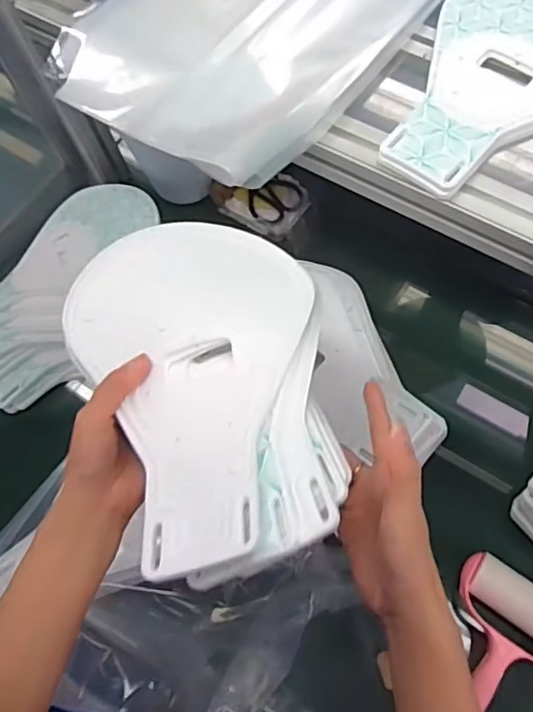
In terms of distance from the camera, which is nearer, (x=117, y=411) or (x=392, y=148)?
(x=117, y=411)

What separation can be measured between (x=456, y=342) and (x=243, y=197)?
49.3 cm

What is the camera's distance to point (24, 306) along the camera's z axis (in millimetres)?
769

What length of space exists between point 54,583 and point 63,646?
1.64 inches

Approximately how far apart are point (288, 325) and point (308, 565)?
0.277 metres

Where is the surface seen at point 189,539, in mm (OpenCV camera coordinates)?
(-42, 103, 352)

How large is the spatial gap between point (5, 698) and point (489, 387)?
0.907 metres

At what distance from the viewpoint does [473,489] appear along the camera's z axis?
691mm

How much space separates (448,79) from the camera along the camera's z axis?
1.635 feet

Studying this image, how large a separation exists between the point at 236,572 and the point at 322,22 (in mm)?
483

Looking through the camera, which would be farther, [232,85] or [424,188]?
[232,85]

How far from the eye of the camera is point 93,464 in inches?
16.61

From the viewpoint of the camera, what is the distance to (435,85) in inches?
19.60

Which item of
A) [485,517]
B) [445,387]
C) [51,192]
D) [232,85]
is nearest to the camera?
[232,85]

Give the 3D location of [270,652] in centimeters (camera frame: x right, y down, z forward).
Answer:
(0.4, 20.8, 44.3)

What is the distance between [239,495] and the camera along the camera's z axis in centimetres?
35.3

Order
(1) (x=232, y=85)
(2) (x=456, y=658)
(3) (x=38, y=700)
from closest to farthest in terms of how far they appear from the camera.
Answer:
(2) (x=456, y=658)
(3) (x=38, y=700)
(1) (x=232, y=85)

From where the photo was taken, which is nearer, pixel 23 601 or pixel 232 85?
pixel 23 601

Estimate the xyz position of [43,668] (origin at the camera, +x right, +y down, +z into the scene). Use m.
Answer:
(-0.139, 0.196, 0.404)

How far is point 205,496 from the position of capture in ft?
1.191

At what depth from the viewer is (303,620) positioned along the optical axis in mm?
457

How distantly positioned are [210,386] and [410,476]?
146 mm

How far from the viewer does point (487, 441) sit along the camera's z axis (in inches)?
43.80
